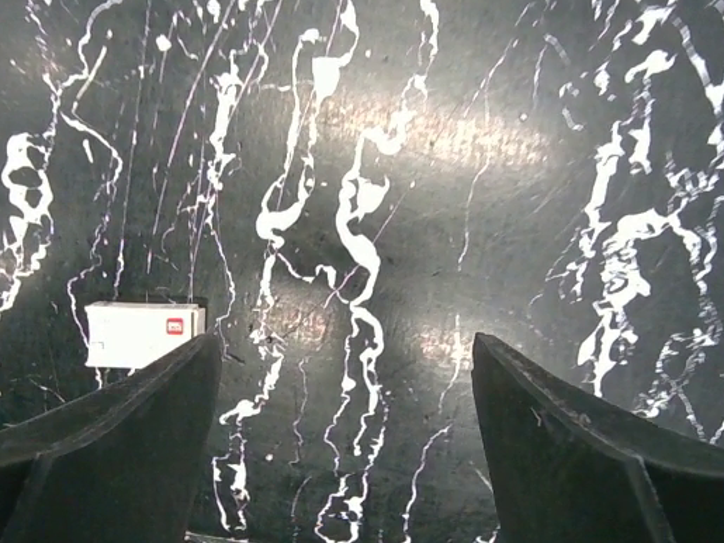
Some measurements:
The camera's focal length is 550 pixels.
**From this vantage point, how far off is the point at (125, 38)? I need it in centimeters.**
roughly 26.4 cm

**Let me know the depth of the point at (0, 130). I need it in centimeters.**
roughly 27.0 cm

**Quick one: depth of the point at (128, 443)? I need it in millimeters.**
roughly 89 mm

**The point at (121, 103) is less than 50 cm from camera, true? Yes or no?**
yes

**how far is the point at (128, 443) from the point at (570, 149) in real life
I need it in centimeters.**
roughly 24.9 cm

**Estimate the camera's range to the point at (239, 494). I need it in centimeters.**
roughly 30.0 cm

